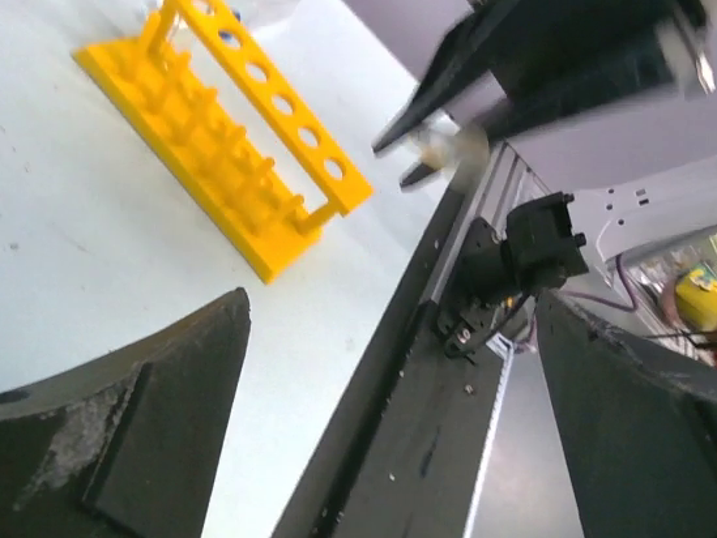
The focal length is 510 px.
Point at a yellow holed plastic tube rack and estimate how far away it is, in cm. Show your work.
Position in the image: (144, 75)
Opposite edges: (145, 25), (319, 230)
Span in the image = sqrt((319 - 145)^2 + (230 - 25)^2) = 269 px
True span ≈ 20.7 cm
Depth = focal length * true span / span in the image = 510 * 20.7 / 269 = 39.2 cm
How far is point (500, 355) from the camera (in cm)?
58.0
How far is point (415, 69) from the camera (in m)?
0.790
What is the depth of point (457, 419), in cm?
49.4
